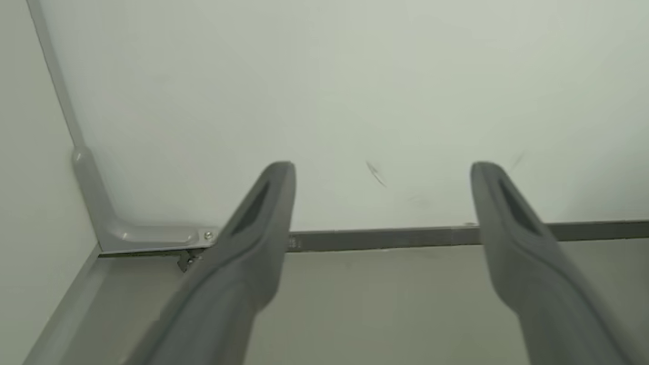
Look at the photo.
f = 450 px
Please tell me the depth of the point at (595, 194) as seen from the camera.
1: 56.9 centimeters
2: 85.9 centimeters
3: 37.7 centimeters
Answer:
2: 85.9 centimeters
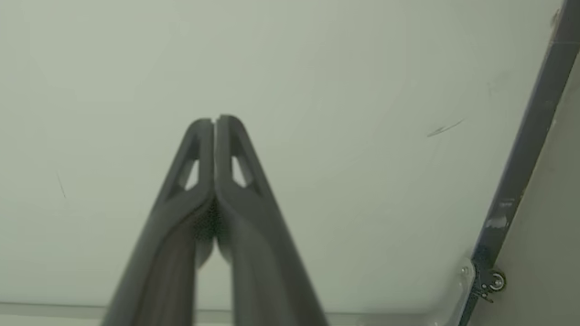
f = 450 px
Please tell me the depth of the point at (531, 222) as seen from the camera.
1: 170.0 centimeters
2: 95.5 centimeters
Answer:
2: 95.5 centimeters
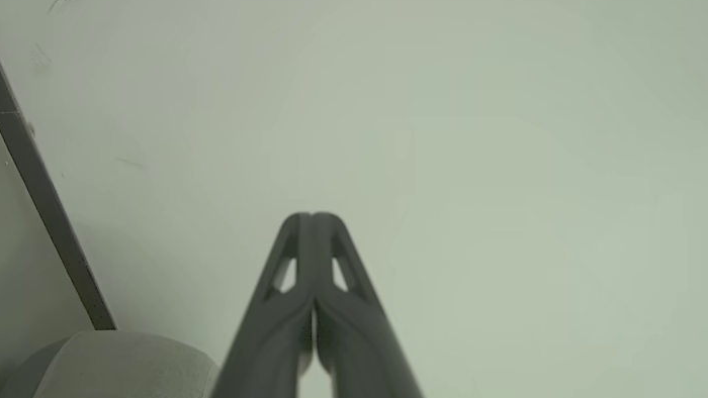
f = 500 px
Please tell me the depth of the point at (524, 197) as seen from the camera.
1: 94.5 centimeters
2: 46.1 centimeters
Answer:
2: 46.1 centimeters
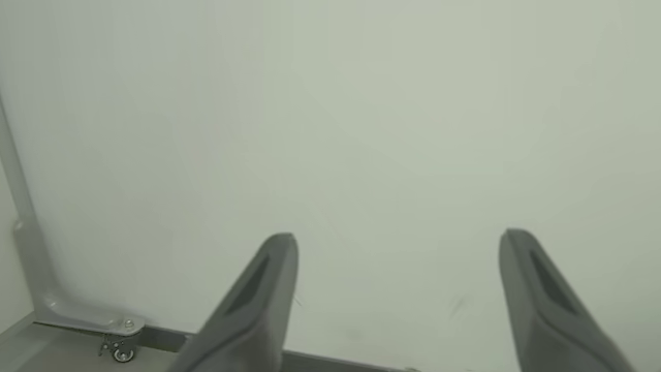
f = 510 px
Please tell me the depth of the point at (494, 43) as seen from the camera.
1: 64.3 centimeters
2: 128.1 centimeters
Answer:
1: 64.3 centimeters
